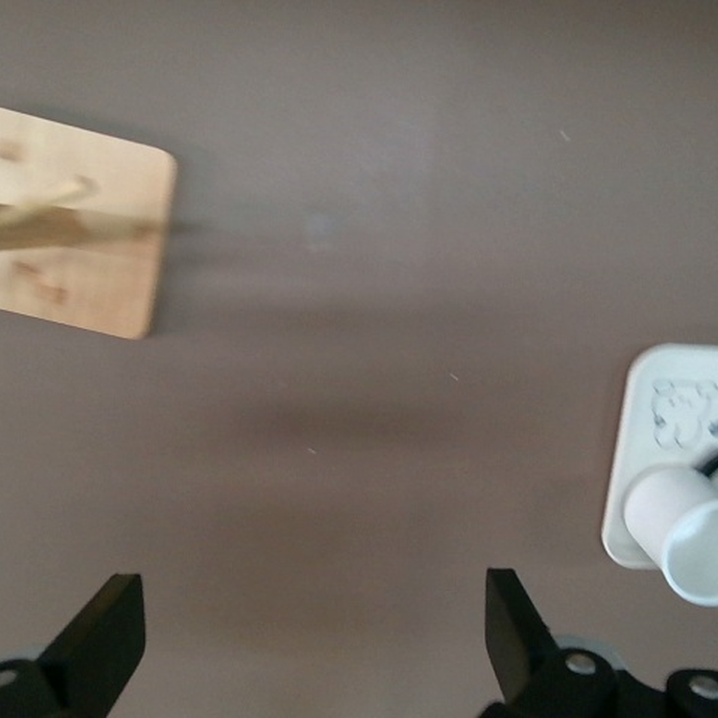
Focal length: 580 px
Give me the in-plane correction for aiming the gripper at the wooden block @ [96, 284].
(a) left by 0.208 m; down by 0.101 m
(b) right by 0.208 m; up by 0.101 m
(c) left by 0.208 m; up by 0.101 m
(d) right by 0.208 m; down by 0.101 m
Answer: c
if the hand moves 0.43 m straight ahead, does it still fall short of the wooden block @ [96, 284]
(a) Yes
(b) No
Answer: b
